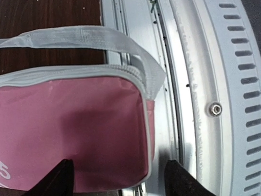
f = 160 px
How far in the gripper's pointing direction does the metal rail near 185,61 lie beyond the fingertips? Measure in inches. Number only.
1.7

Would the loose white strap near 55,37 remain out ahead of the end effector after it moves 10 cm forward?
no

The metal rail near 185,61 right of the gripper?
yes

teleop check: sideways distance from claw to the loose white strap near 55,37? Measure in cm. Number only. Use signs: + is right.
-5.7

